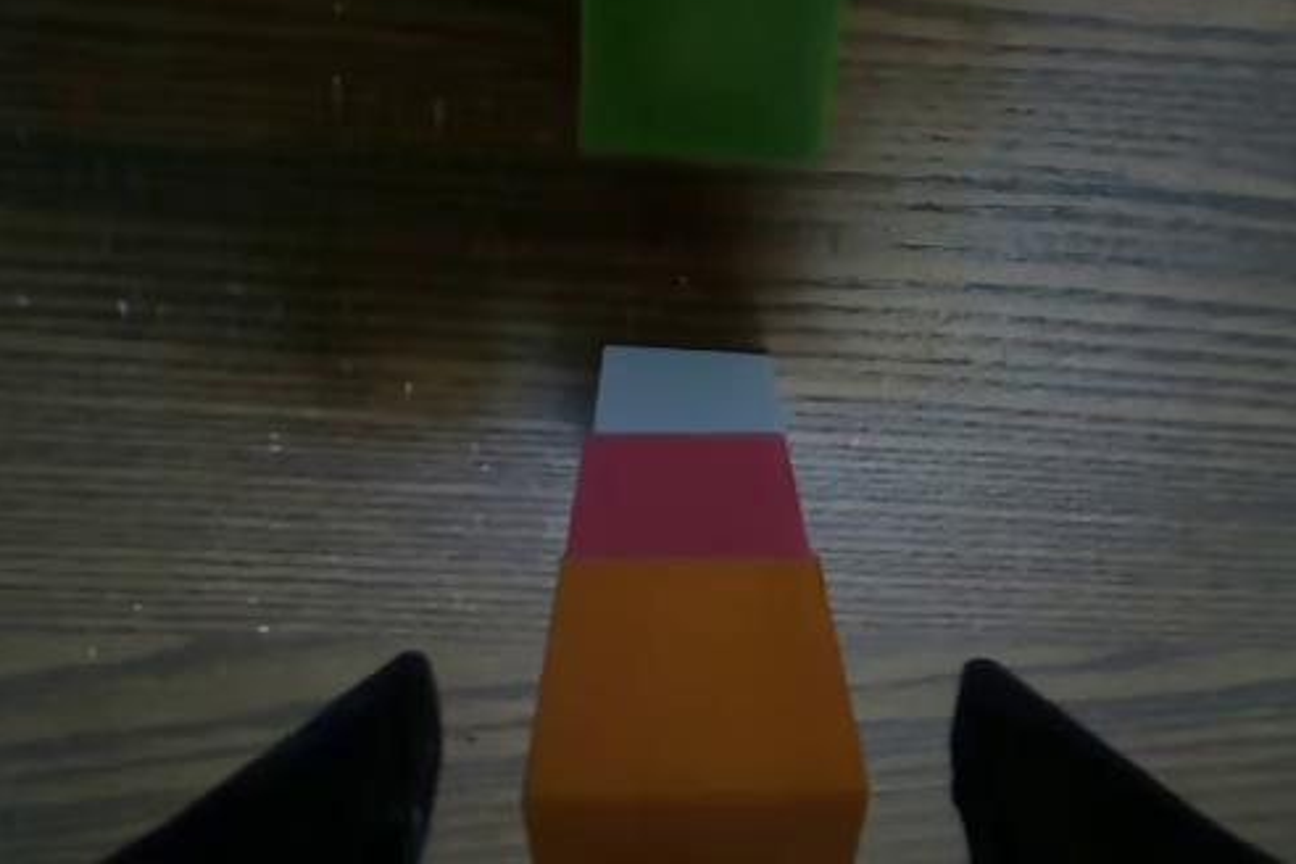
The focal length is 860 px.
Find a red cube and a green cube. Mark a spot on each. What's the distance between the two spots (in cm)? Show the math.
Red cube: pixel (688, 496), depth ≈ 9.4 cm
Green cube: pixel (712, 35), depth ≈ 8.3 cm
Gap across the image ≈ 4.6 cm
Depth gap = 9.4 − 8.3 = 1.1 cm
Distance = √(gap across the image² + depth gap²) = √(4.6² + 1.1²) = 4.7 cm
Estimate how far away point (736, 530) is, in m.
0.089
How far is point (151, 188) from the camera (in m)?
0.115
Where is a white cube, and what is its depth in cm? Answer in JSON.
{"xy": [688, 391], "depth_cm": 12.0}
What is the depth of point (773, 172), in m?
0.118
